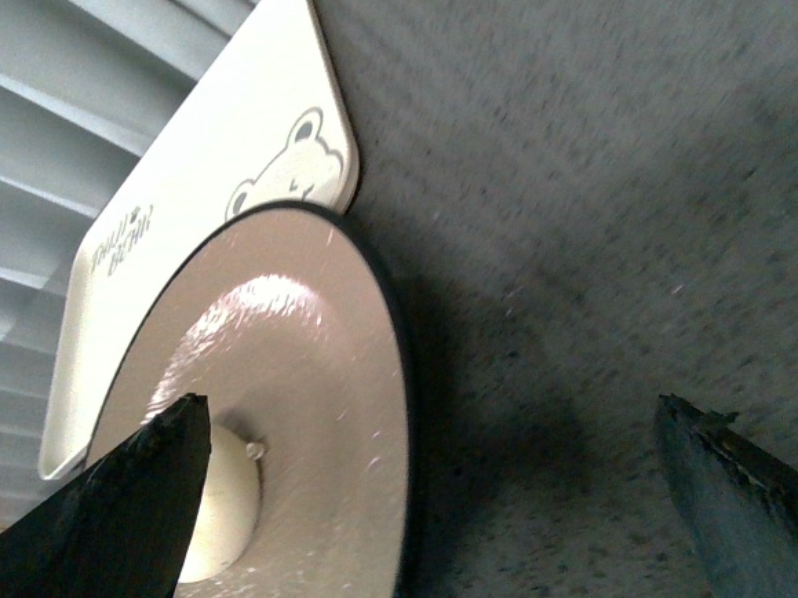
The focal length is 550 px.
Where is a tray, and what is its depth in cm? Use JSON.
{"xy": [208, 212], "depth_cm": 38.2}
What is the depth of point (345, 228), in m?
0.18
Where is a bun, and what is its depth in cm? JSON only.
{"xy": [225, 514], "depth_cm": 19.5}
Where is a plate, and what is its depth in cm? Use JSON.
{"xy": [303, 365], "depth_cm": 21.4}
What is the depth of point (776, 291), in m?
0.13
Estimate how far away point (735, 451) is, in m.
0.08
